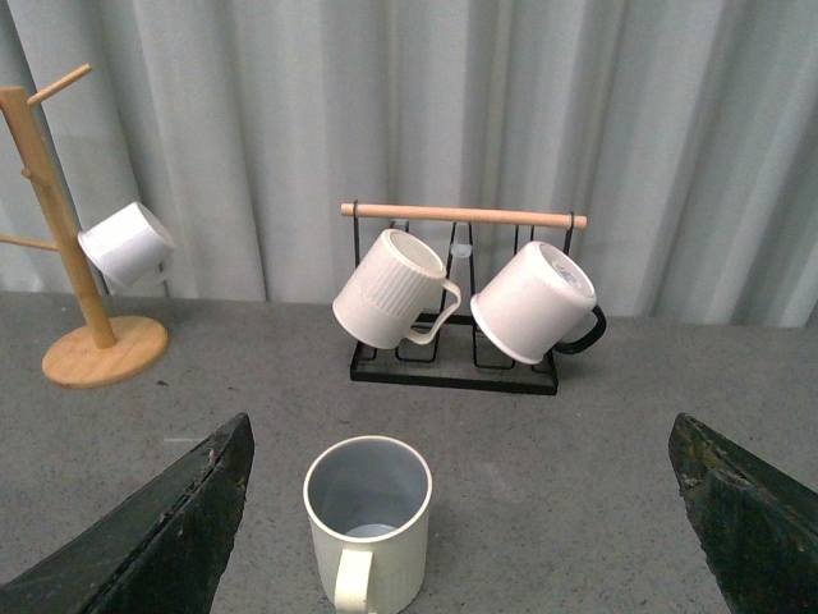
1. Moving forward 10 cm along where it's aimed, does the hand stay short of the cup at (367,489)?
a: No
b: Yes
b
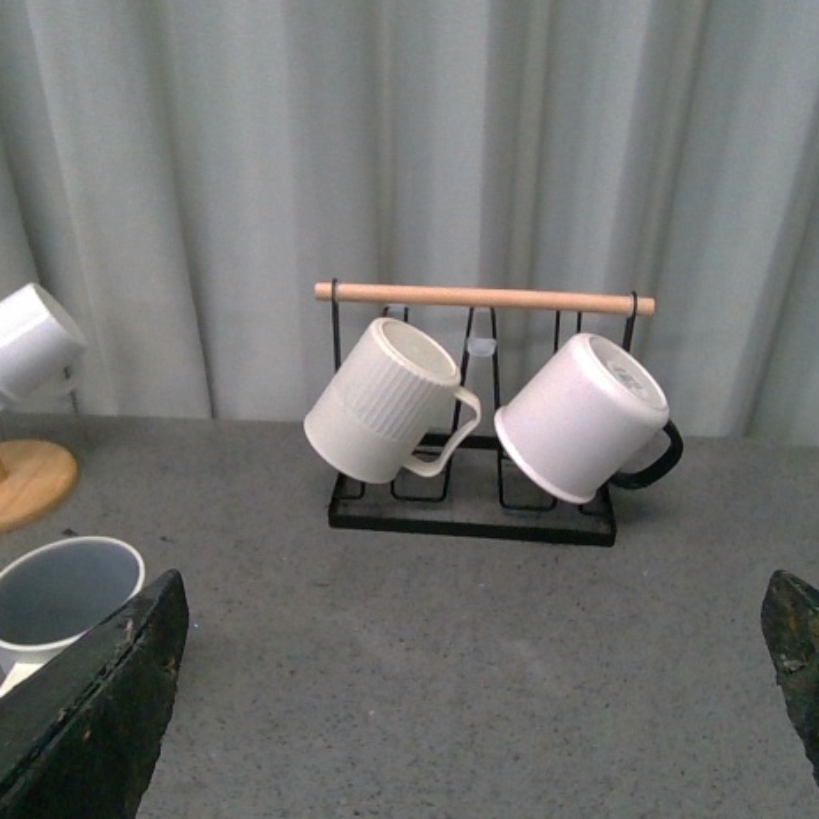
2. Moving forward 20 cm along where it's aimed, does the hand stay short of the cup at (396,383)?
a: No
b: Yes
b
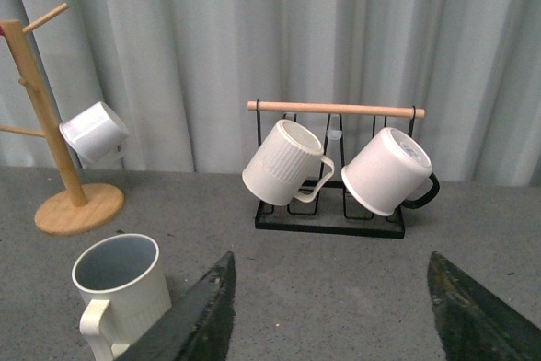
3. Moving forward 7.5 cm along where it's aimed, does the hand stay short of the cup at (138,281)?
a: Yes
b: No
a
